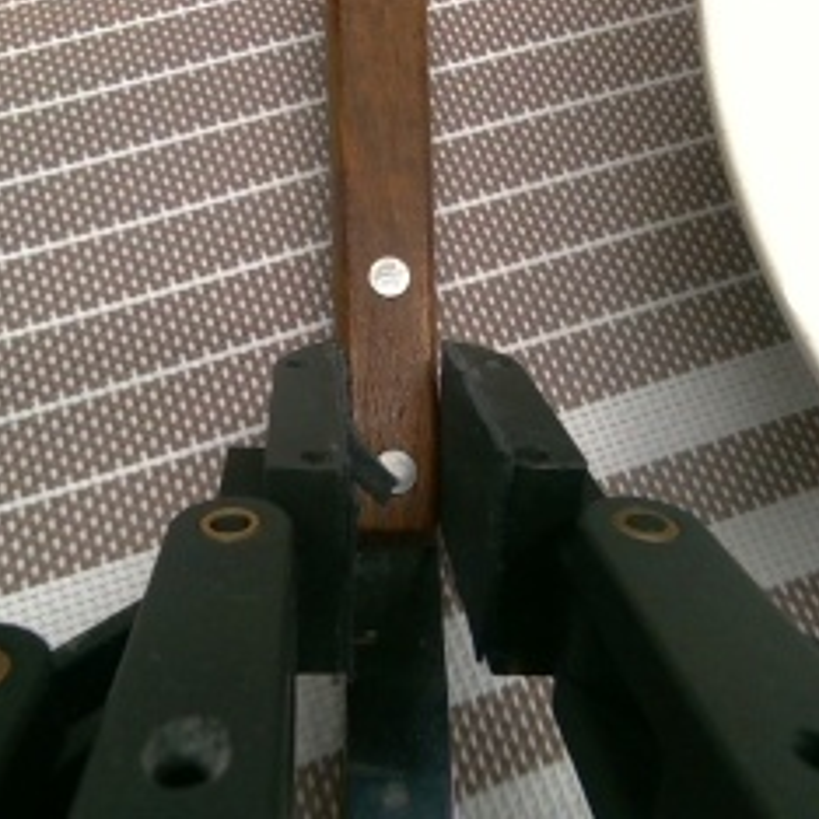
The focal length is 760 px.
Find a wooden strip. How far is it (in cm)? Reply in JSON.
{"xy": [400, 372], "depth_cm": 9.7}
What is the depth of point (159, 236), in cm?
12.2
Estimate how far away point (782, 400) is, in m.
0.117
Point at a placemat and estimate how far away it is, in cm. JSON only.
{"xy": [61, 155], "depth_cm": 12.5}
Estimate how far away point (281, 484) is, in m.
0.074
